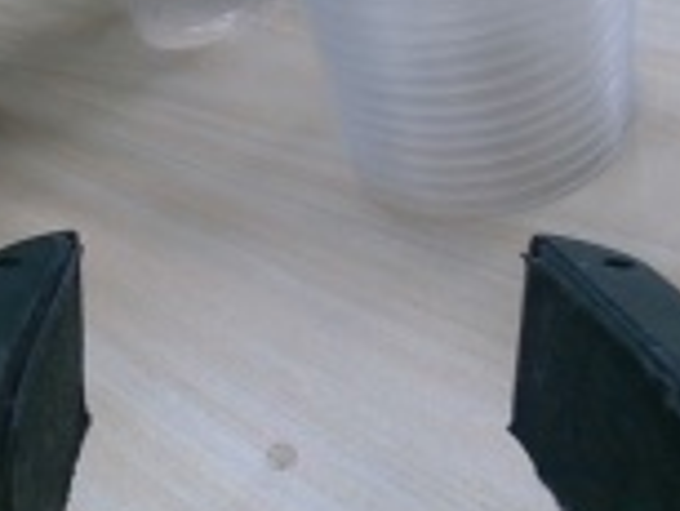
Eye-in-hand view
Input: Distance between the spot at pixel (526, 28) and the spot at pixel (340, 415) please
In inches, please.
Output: The distance is about 3.3 inches.
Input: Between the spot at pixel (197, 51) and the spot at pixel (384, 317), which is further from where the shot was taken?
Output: It would be the spot at pixel (197, 51).
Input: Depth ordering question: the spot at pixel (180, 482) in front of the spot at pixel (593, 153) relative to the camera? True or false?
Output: true
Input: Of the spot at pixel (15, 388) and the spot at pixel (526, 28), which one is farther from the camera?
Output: The spot at pixel (526, 28) is more distant.
